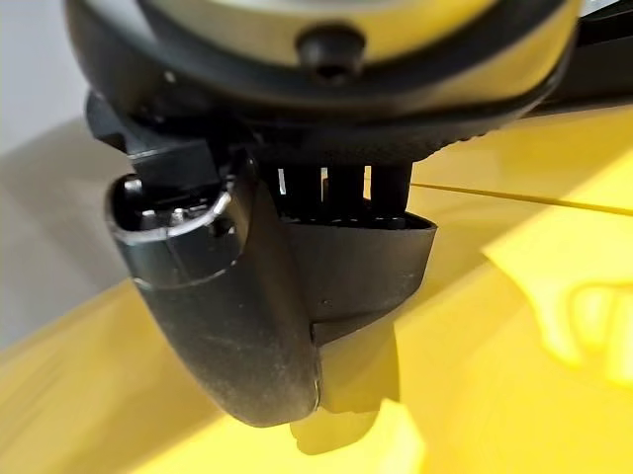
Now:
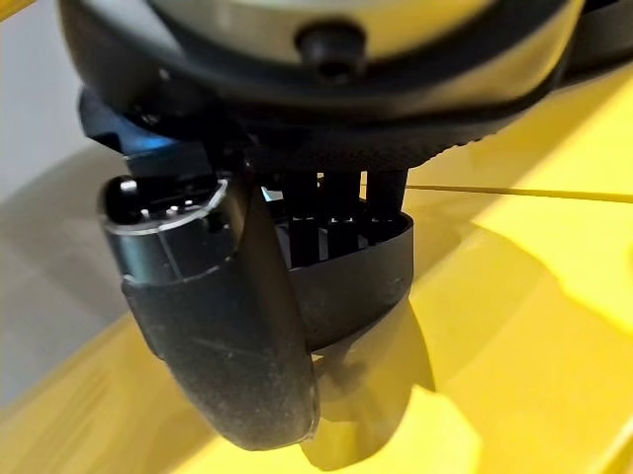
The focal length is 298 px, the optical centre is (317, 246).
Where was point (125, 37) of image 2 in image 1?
on the gripper
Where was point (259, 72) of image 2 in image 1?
on the gripper
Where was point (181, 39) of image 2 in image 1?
on the gripper
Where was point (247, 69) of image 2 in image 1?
on the gripper
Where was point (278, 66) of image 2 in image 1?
on the gripper
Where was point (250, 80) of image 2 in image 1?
on the gripper
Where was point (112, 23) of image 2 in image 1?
on the gripper
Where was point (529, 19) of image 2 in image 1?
on the gripper
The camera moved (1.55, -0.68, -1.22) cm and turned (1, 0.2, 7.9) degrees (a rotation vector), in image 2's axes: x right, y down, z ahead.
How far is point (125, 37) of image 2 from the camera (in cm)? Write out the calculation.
In image 1: it moves with the camera, so can't triangulate
Depth by eye ≈ 4.3 cm
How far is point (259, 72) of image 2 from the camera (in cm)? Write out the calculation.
In image 1: it moves with the camera, so can't triangulate
Depth by eye ≈ 4.5 cm
